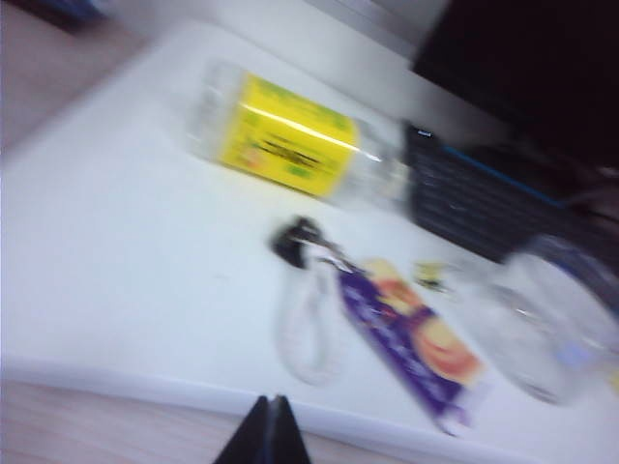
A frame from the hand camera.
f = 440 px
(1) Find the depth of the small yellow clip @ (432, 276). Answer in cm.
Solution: It's 33.4 centimeters away.
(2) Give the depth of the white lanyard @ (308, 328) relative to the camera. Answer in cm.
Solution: I'd estimate 23.4 centimeters.
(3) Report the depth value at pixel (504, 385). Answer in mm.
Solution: Close to 283 millimeters.
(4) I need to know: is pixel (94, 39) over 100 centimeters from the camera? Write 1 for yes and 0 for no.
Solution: 0
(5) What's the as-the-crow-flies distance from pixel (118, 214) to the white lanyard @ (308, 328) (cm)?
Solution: Looks like 11.5 centimeters.
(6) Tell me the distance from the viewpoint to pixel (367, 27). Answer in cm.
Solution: It's 52.3 centimeters away.
